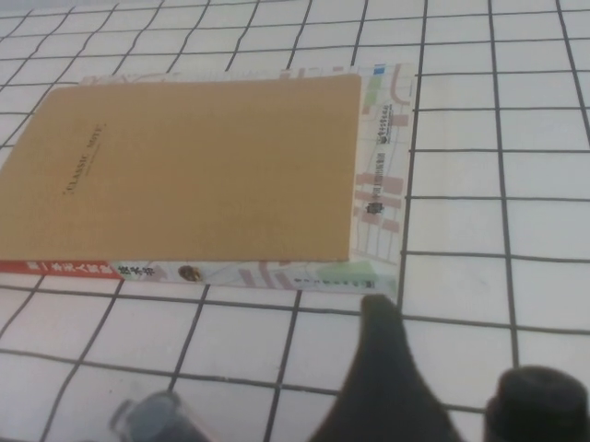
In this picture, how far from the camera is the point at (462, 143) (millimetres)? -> 332 millimetres
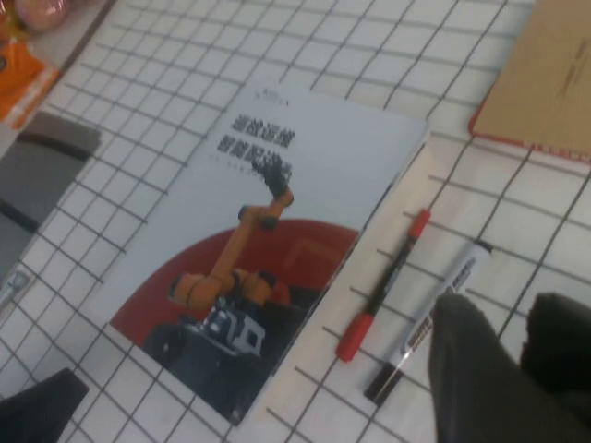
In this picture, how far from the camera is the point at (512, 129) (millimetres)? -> 435 millimetres
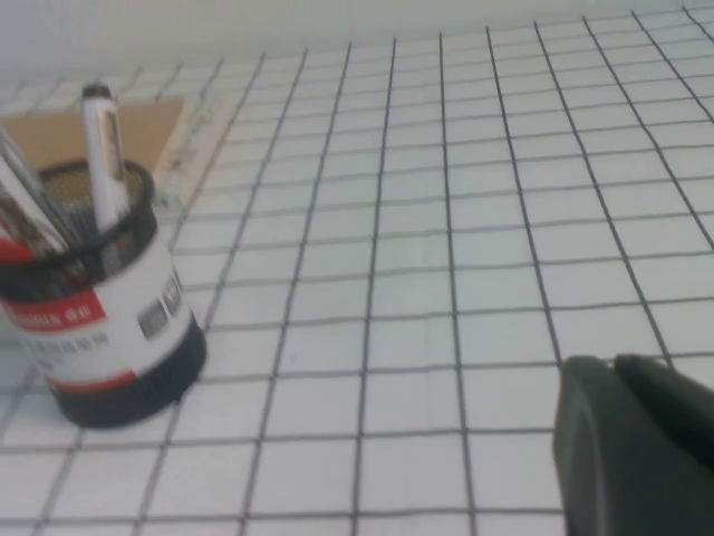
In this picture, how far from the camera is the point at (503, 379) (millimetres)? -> 325 millimetres
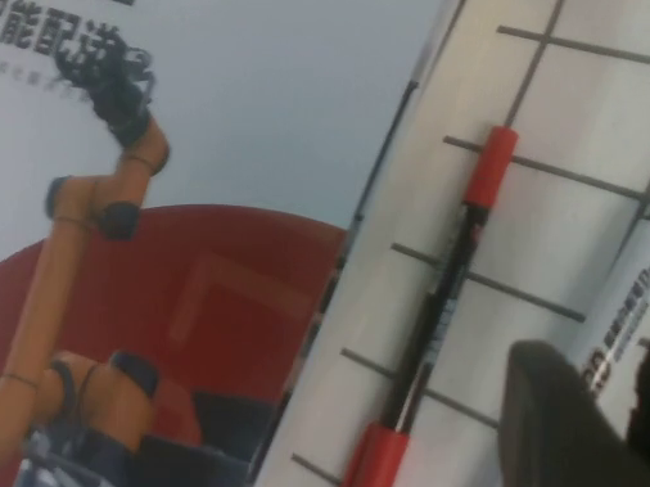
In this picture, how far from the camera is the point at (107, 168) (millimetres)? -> 277 millimetres
